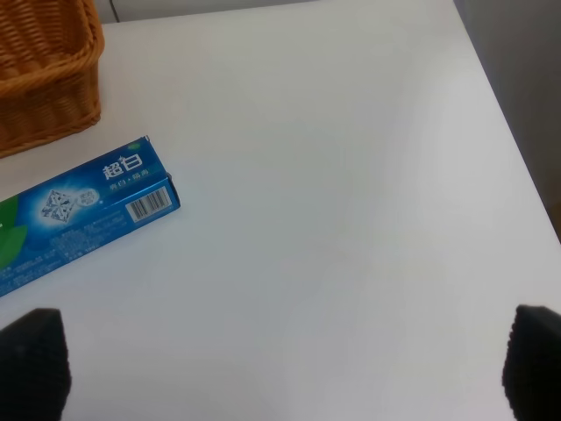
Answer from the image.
Depth estimate for the spot at pixel (117,227), please. (Unit: centimeters) Just the number.
=> 44.9
Say which is nearer to the lens: the spot at pixel (117,208) or the spot at pixel (192,101).
=> spot at pixel (117,208)
Compute the depth of the spot at pixel (372,291) in camera coordinates. (Unit: centimeters) Just the number.
=> 42.2
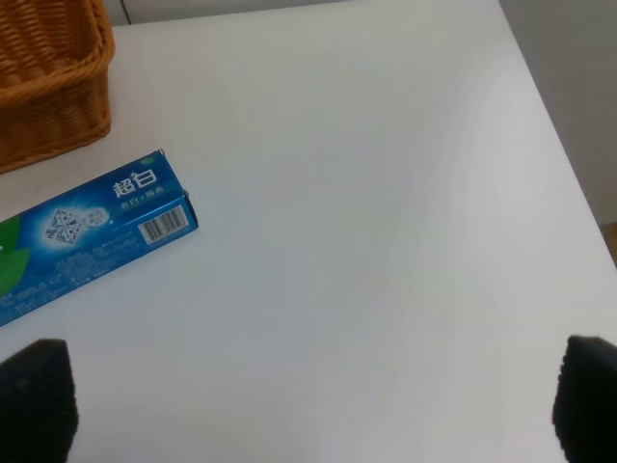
Depth estimate for the spot at pixel (118,323), please. (Unit: centimeters) Just the number.
=> 42.9
Say which is nearer to the lens: the spot at pixel (202,149) or the spot at pixel (170,204).
=> spot at pixel (170,204)
Compute the depth of the spot at pixel (287,120) in camera coordinates. (Unit: centimeters) Just the number.
=> 55.5
